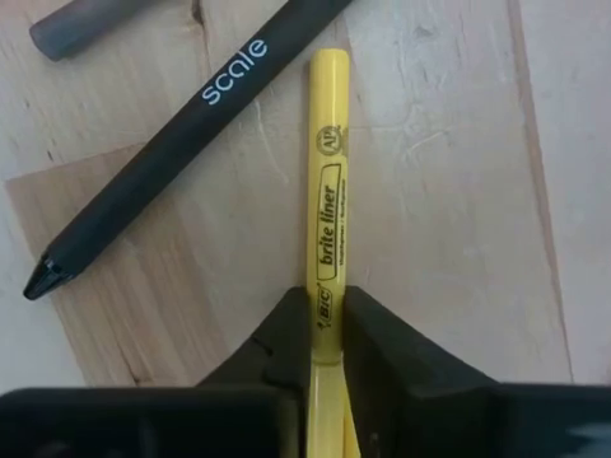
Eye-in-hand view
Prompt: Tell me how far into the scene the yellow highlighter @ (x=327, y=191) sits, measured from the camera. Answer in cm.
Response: I'd say 9.1 centimeters.

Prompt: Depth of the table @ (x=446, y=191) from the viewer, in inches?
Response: Looks like 3.9 inches.

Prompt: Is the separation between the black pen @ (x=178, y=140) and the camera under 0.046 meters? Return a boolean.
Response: false

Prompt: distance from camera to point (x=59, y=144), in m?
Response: 0.084 meters or so.

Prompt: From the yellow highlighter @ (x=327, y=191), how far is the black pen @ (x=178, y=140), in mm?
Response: ~33 millimeters

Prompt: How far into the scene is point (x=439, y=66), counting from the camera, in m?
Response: Roughly 0.095 meters from the viewpoint.

